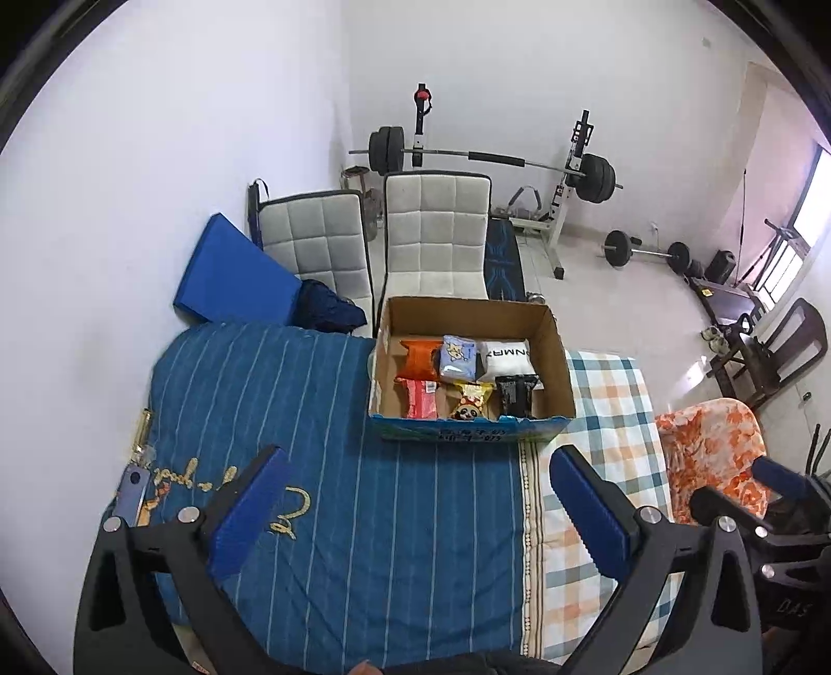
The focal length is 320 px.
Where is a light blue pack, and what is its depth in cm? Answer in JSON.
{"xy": [456, 356], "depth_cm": 59.1}
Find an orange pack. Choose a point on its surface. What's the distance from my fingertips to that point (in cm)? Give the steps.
Where the fingertips would meet: pixel (417, 432), depth ~ 13.1 cm
Orange pack: pixel (416, 359), depth ~ 58.5 cm
Forward = object depth - fingertip depth = 58.5 - 13.1 = 45.4 cm
Right of the fingertips ~ -0.1 cm
Down from the fingertips ~ -1.8 cm
Total distance = sqrt(forward**2 + right**2 + down**2) = sqrt(45.4**2 + (-0.1)**2 + (-1.8)**2) = 45.4 cm
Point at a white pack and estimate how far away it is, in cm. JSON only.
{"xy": [505, 357], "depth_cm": 56.5}
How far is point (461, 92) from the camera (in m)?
1.419
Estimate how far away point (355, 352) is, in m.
0.650
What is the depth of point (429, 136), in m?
1.693
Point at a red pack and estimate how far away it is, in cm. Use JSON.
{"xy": [421, 399], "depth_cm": 55.1}
